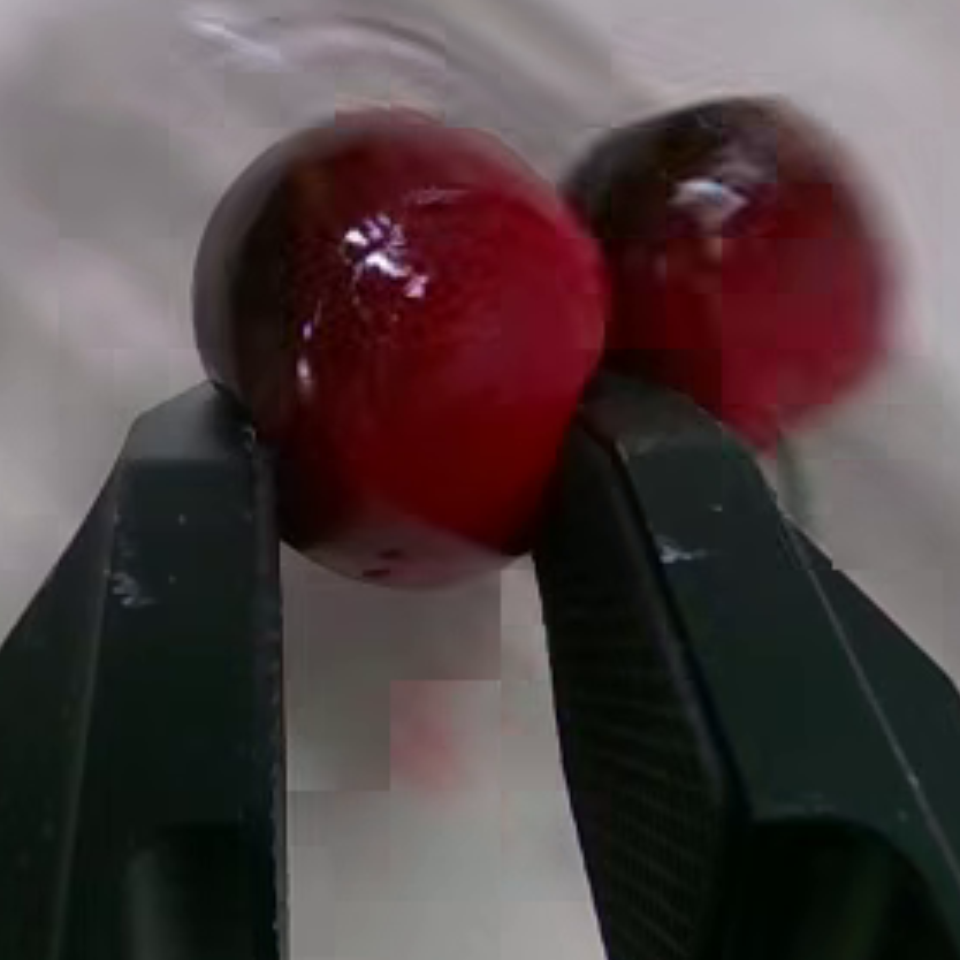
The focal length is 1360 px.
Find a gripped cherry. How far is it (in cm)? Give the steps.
Location: (398, 291)
Edge pixels: (303, 546), (466, 132)
Span in the image = sqrt((466 - 303)^2 + (546 - 132)^2) = 445 px
Real span: about 2.8 cm
Depth = focal length * real span / span in the image = 1360 * 2.8 / 445 = 8.6 cm
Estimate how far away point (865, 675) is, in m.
0.06
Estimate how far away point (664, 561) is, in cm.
6.9
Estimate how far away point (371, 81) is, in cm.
12.9
